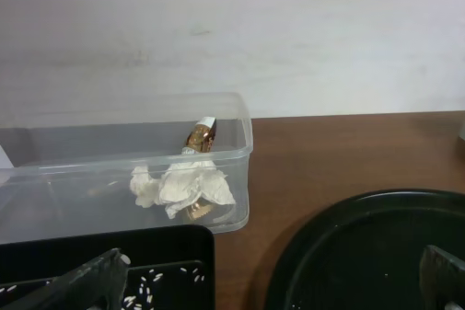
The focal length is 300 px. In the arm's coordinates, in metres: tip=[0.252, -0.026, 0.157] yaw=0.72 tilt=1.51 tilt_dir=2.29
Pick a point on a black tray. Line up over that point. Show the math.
Black tray: at (345, 277)
Spot straight below the gripper: below the picture
Gap right in the picture ≈ 0.070 m
Gap up in the picture ≈ 0.127 m
Picture right, in the arm's axes = (cos(yaw), sin(yaw)) = (cos(0.72), sin(0.72)) = (0.752, 0.659)
Picture up, in the arm's axes = (-sin(yaw), cos(yaw)) = (-0.659, 0.752)
Move = gap right × picture right + gap up × picture up = 0.070 × (0.752, 0.659) + 0.127 × (-0.659, 0.752) = (-0.031, 0.142) m
Goal = tip + move = (0.252, -0.026) + (-0.031, 0.142) = (0.221, 0.116) m
Length of the move = √((-0.031)² + 0.142²) = 0.145 m
Already lined up (within 0.02 m)? 0.145 ≥ 0.02, so no
